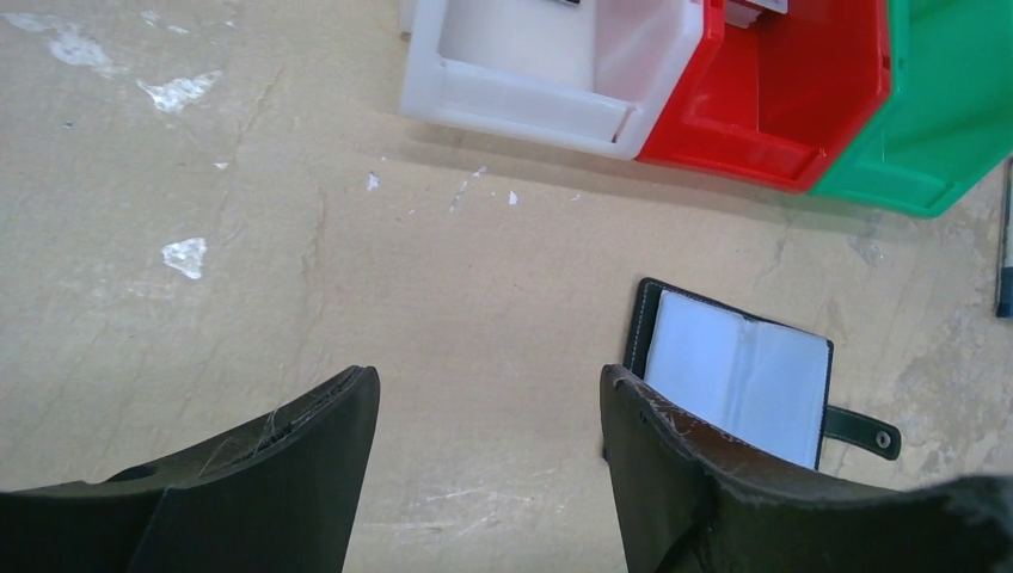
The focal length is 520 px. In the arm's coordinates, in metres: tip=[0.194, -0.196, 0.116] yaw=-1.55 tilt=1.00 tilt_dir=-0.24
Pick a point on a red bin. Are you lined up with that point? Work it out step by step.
Red bin: pixel (783, 90)
Spot straight below the gripper: (416, 367)
Offset right in the image: about 0.216 m
Offset up in the image: about 0.168 m
Image right, in the arm's axes = (cos(yaw), sin(yaw)) = (cos(-1.55), sin(-1.55)) = (0.021, -1.000)
Image up, in the arm's axes = (-sin(yaw), cos(yaw)) = (1.000, 0.021)
Move = offset right * image right + offset up * image up = 0.216 * (0.021, -1.000) + 0.168 * (1.000, 0.021) = (0.173, -0.212) m
Target = tip + move = (0.194, -0.196) + (0.173, -0.212) = (0.367, -0.408) m
Length of the move = sqrt(0.173^2 + (-0.212)^2) = 0.274 m
Lined up (within 0.02 m)? 0.274 >= 0.02, so no
